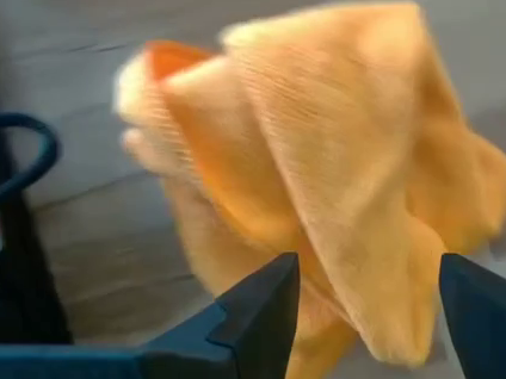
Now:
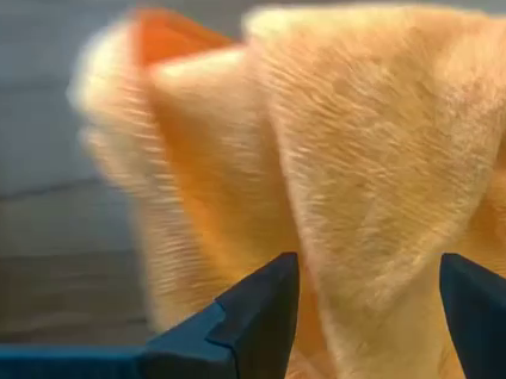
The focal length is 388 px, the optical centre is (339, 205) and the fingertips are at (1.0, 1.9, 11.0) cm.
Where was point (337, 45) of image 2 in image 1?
[288, 42]
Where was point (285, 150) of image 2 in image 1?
[265, 121]
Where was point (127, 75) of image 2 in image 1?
[148, 87]
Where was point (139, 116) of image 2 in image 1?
[160, 112]
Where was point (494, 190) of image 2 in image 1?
[432, 130]
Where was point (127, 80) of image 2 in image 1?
[148, 90]
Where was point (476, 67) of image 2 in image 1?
[392, 40]
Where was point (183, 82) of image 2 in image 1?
[186, 86]
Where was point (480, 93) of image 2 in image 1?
[398, 59]
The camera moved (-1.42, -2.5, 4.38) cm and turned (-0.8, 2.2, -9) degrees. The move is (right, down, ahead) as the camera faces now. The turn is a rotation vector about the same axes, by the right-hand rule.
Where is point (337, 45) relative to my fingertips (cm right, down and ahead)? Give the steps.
In image 1: (288, 42)
Lens distortion: small
Corrected for the turn = (288, 42) rotated by (0.8, -2.2, 9) degrees = (299, 28)
Shift in x = 299 - 337 = -38 px
Pixels from centre = 299 - 339 = -40 px
Depth = (focal length * move right - pixels from centre * move ahead) / shift = (388 * (-1.42) - (-40) * 4.38) / (-38) = (-550.96 - (-175.2)) / (-38) = -375.76 / (-38) = 9.9 cm
Right of the camera = (x - centre x) * depth / focal length = (337 - 339) * 9.9 / 388 = -0.1 cm
Down from the camera = (y - centre y) * depth / focal length = (45 - 205) * 9.9 / 388 = -4.1 cm
Offset = (right, down, depth) - fingertips = (-0.1, -4.1, 9.9) - (1.0, 1.9, 11.0) = (-1.1, -6.0, -1.1) cm
Between the fingers? no
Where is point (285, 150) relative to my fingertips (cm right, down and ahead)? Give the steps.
In image 1: (265, 121)
Lens distortion: small
Corrected for the turn = (265, 121) rotated by (0.8, -2.2, 9) degrees = (264, 103)
Shift in y = 103 - 150 = -47 px
Pixels from centre = 103 - 205 = -102 px
Depth = (focal length * move down - pixels from centre * move ahead) / shift = (388 * (-2.5) - (-102) * 4.38) / (-47) = (-970 - (-446.76)) / (-47) = -523.24 / (-47) = 11.1 cm
Right of the camera = (x - centre x) * depth / focal length = (285 - 339) * 11.1 / 388 = -1.5 cm
Down from the camera = (y - centre y) * depth / focal length = (150 - 205) * 11.1 / 388 = -1.6 cm
Offset = (right, down, depth) - fingertips = (-1.5, -1.6, 11.1) - (1.0, 1.9, 11.0) = (-2.5, -3.5, 0.1) cm
Between the fingers? no
